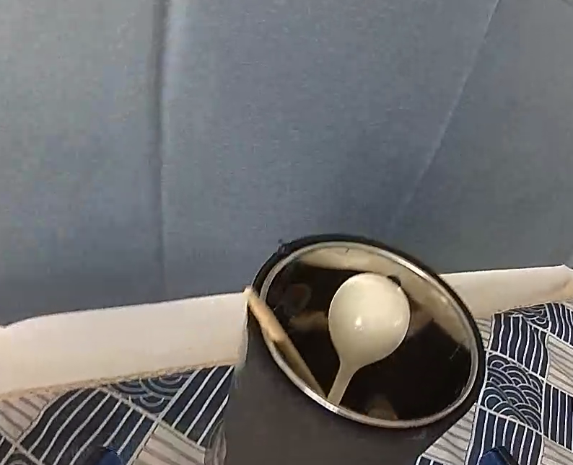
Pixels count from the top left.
How far does pixel 34,125 lie from the point of view of this shot?
Answer: Roughly 218 millimeters.
Depth estimate for the black metal utensil cup near 300,450, please.
Answer: Roughly 158 millimeters.
